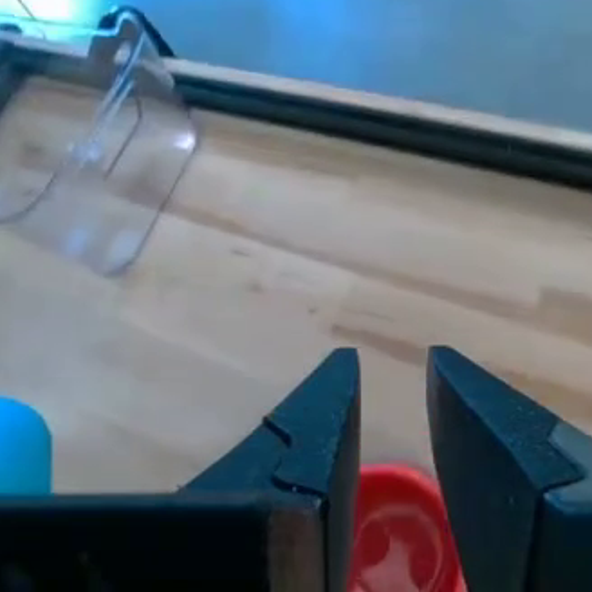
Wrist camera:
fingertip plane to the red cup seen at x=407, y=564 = 126 mm
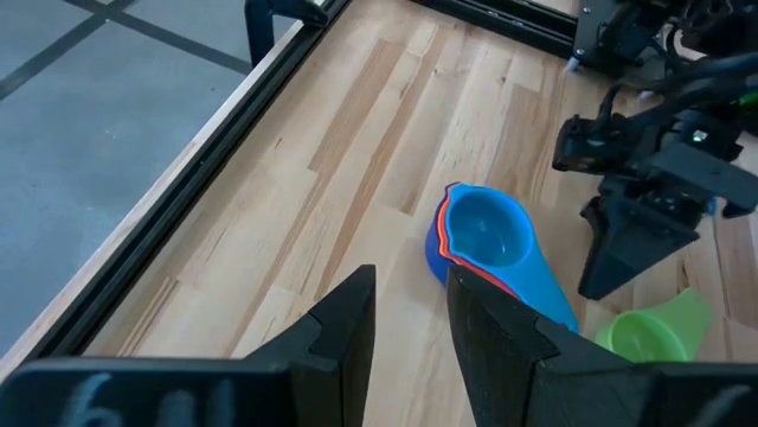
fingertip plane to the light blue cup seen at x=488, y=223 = 209 mm
